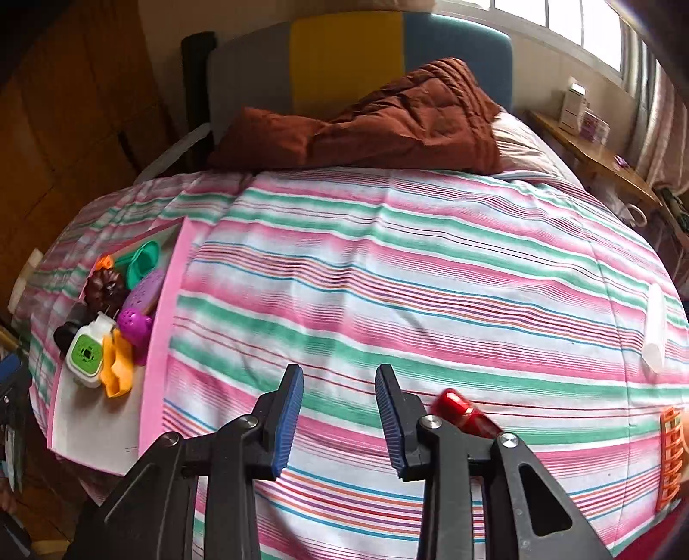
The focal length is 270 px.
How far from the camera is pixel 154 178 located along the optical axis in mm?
629

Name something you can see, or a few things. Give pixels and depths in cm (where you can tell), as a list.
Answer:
- white tube (654, 327)
- red metal cylinder (463, 413): 14.6 cm

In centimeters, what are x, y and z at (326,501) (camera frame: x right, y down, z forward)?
(-0.8, 13.2, 13.8)

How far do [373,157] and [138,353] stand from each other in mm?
386

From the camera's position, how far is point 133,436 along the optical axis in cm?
15.9

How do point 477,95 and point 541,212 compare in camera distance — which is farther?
point 477,95

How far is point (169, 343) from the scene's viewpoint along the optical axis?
21.0cm

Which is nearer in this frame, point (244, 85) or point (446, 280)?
point (446, 280)

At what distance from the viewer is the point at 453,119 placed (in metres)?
0.33

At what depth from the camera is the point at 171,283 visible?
23.1 centimetres

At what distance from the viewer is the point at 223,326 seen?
8.74 inches

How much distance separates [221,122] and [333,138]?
804mm

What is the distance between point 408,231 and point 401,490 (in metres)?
0.25

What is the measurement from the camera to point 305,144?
0.35 meters

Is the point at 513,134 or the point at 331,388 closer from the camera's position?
the point at 331,388

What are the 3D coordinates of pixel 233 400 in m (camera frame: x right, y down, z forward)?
(-0.080, 0.075, 0.180)

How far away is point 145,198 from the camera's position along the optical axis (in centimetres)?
42.2

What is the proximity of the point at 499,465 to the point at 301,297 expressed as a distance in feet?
0.66
